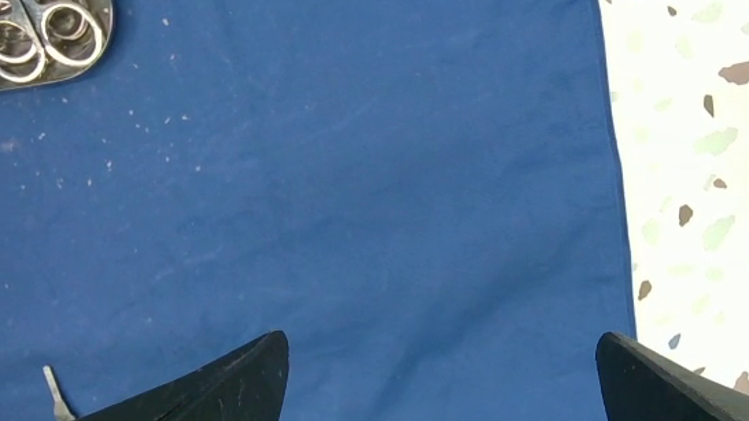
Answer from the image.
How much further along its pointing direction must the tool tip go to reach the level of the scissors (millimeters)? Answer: around 168mm
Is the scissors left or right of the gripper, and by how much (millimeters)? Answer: 189mm to the left
